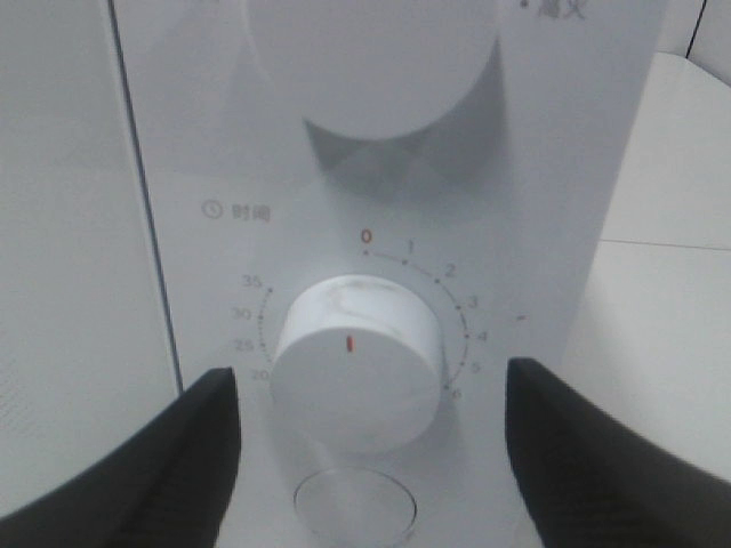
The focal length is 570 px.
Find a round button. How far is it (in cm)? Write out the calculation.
Pixel: (354, 502)
Edges: (295, 506), (416, 506)
Size in the image = 416 − 295 = 121 px
True size ≈ 3.6 cm
Depth = focal length × true size ÷ size in the image = 570 × 3.6 ÷ 121 = 17.0 cm
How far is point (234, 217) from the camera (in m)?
0.12
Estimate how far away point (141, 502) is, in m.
0.07
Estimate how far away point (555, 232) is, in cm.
11.5
